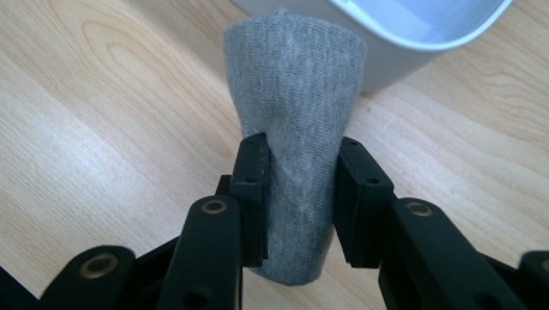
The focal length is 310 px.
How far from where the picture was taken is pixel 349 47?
8.2cm

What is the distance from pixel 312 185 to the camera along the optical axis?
3.41 inches

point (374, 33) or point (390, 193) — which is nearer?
point (390, 193)

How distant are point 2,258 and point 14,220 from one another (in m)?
0.022

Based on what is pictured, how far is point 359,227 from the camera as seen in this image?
77 mm

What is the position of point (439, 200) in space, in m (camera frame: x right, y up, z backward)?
(0.103, -0.029, -0.192)

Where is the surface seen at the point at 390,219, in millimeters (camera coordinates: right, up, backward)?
(27, -15, -72)

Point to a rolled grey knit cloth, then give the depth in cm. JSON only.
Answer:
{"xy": [297, 100], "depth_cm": 8.2}

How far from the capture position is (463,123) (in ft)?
0.647

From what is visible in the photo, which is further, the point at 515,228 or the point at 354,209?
the point at 515,228

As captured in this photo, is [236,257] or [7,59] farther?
[7,59]

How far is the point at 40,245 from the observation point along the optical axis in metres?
0.180

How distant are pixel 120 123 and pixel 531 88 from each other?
0.266m

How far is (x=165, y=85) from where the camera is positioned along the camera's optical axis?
191 millimetres

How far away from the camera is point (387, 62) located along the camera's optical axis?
0.444 ft

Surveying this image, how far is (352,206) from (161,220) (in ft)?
0.458

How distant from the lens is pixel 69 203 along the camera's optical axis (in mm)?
183

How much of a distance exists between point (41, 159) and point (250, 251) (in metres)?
0.173
